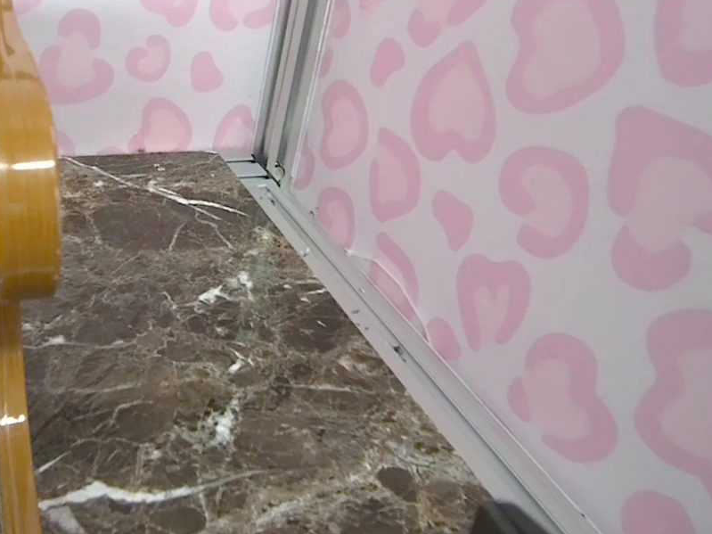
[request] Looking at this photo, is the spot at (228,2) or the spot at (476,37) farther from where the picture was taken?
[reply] the spot at (228,2)
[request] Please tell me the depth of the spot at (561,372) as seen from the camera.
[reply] 394 mm
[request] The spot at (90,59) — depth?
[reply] 450 mm
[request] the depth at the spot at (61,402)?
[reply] 260 mm
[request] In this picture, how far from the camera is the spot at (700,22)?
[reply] 317 mm
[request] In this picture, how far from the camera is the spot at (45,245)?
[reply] 95 mm
